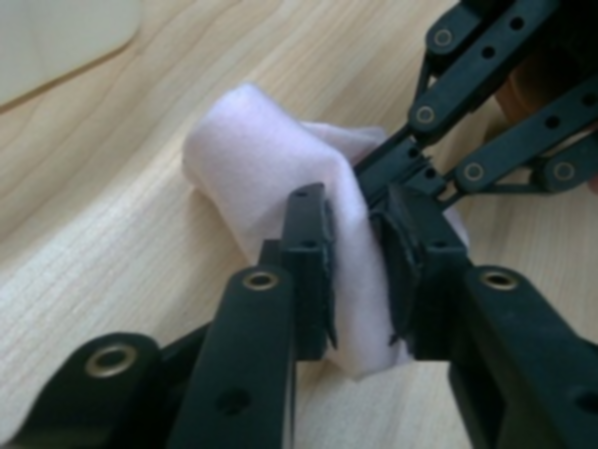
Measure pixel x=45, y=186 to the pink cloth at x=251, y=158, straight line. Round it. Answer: 7 centimetres.
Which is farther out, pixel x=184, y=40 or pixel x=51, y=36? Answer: Pixel x=184, y=40.
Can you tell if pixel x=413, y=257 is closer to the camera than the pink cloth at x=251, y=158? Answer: Yes.
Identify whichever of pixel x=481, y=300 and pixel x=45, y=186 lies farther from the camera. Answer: Pixel x=45, y=186.
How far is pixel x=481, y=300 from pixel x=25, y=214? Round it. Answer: 13 centimetres.
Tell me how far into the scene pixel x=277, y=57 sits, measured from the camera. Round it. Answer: 19 centimetres.
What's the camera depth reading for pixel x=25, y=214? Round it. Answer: 12 centimetres.
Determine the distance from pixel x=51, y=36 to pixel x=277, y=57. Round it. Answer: 9 centimetres.
